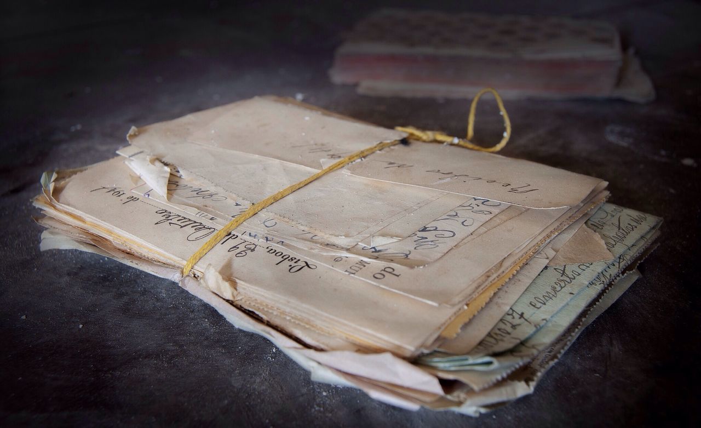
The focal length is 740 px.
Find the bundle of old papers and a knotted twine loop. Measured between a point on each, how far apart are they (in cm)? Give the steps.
Bundle of old papers: at (362, 245), depth ~ 21.7 cm
Knotted twine loop: at (353, 158), depth ~ 25.7 cm
Offset in the image plane ~ 2.8 cm
Depth offset = 25.7 - 21.7 = 4.0 cm
Total distance = sqrt(offset in the image plane**2 + depth offset**2) = sqrt(2.8**2 + 4.0**2) = 4.9 cm
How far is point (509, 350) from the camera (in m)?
0.20
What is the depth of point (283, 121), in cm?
28.4
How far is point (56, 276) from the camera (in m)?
0.25
